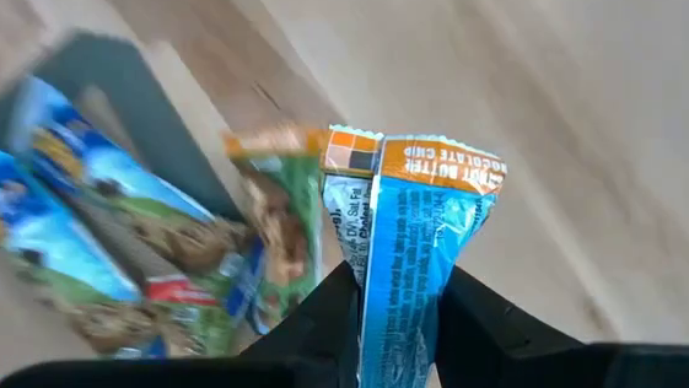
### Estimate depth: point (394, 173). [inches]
About 3.2 in.

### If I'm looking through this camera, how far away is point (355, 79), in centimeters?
About 17.1 cm.

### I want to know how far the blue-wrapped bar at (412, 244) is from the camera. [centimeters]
About 8.1 cm.

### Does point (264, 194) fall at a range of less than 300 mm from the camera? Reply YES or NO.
YES.

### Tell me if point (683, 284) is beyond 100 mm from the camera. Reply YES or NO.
YES.

